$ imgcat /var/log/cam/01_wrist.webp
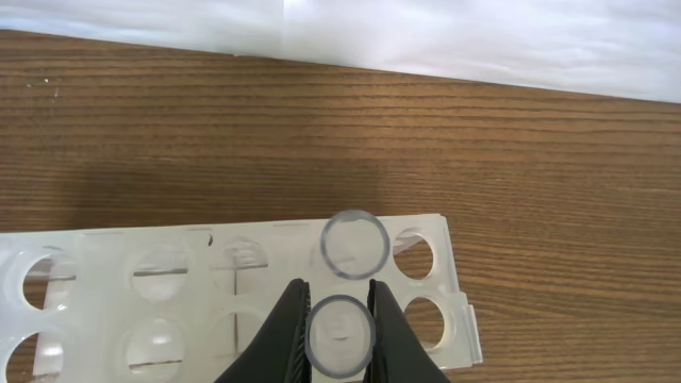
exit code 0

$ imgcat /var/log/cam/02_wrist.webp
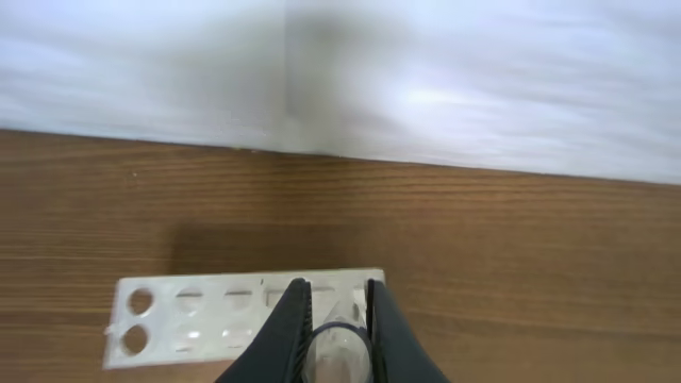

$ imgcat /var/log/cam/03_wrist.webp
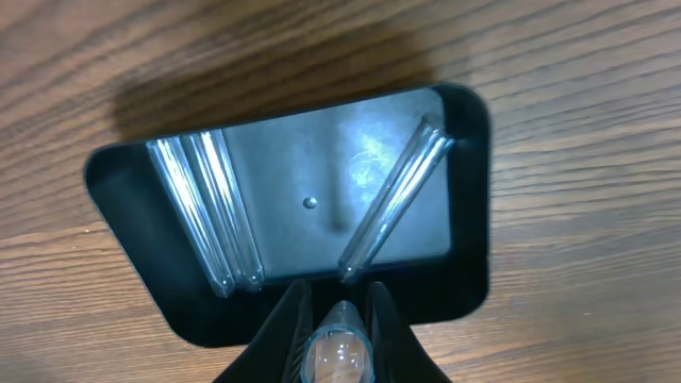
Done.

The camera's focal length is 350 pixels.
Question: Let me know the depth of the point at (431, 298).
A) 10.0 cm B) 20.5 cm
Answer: B) 20.5 cm

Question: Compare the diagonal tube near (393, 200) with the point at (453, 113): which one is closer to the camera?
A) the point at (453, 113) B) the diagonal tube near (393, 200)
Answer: A) the point at (453, 113)

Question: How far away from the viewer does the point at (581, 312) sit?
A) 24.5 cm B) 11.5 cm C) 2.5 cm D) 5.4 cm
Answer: A) 24.5 cm

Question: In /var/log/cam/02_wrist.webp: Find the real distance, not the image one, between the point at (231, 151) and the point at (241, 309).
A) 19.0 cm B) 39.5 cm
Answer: A) 19.0 cm

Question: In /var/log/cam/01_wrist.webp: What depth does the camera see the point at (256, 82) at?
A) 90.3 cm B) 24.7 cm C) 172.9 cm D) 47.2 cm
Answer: B) 24.7 cm

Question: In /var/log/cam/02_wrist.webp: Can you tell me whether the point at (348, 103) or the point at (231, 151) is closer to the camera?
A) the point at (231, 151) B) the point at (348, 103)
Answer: B) the point at (348, 103)

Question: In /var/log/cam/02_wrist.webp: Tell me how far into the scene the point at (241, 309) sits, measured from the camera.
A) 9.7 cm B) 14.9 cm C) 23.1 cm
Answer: C) 23.1 cm

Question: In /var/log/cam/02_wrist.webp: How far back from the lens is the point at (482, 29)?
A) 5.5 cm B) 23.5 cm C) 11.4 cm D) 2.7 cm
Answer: B) 23.5 cm

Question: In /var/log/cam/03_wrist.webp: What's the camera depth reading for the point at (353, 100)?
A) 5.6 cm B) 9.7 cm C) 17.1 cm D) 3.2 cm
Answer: C) 17.1 cm

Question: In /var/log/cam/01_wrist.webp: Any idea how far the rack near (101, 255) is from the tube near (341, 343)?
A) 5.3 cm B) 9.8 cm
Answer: B) 9.8 cm

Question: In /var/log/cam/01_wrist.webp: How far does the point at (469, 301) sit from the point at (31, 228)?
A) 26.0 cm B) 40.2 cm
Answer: A) 26.0 cm

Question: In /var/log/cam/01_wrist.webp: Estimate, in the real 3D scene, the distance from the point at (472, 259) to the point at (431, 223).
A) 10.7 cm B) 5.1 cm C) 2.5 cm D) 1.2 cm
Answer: A) 10.7 cm

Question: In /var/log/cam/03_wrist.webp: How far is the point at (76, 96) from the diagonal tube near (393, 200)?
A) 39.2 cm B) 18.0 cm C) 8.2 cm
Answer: B) 18.0 cm

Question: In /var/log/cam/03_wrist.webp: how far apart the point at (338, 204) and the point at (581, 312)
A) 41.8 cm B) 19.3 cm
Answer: B) 19.3 cm

